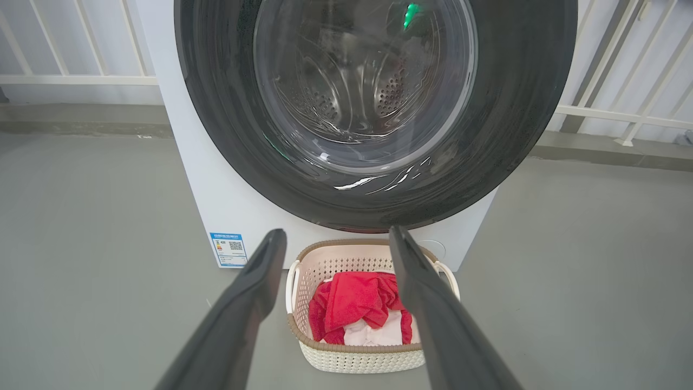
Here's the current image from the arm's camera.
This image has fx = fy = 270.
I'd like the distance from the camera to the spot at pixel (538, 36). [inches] 12.8 inches
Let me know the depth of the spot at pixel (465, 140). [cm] 43.5 centimeters
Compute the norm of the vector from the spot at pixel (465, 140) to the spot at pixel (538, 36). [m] 0.163 meters
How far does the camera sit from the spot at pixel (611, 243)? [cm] 90.4 centimeters
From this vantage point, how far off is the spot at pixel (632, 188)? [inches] 47.4 inches
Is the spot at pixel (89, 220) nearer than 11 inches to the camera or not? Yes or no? no
